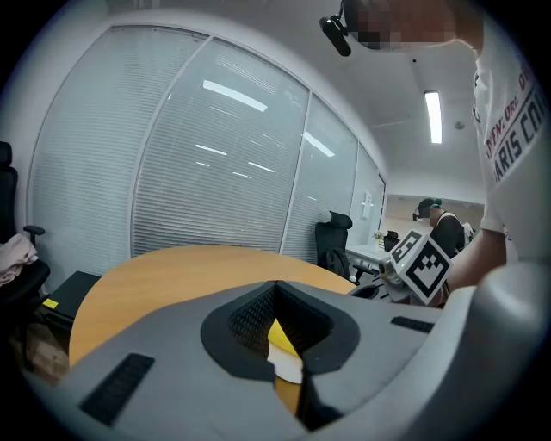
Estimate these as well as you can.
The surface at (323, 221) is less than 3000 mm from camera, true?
Yes
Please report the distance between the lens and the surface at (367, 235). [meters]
2.204 m
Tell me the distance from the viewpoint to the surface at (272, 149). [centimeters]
91.0 cm
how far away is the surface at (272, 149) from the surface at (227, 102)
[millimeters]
467 mm
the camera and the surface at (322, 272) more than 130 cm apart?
No
